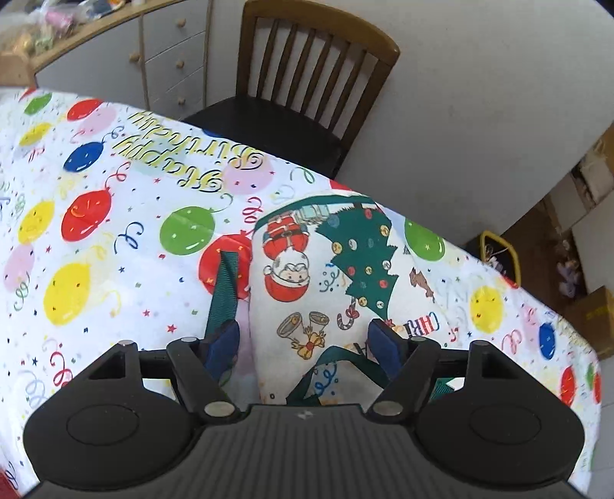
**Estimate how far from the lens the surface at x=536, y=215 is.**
175.5 cm

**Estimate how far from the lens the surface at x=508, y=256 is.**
98.2 cm

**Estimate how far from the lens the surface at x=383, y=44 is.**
53.1 cm

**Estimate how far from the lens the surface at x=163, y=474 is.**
3.6 cm

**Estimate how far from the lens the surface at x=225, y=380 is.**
14.7 cm

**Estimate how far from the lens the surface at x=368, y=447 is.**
4.7 cm

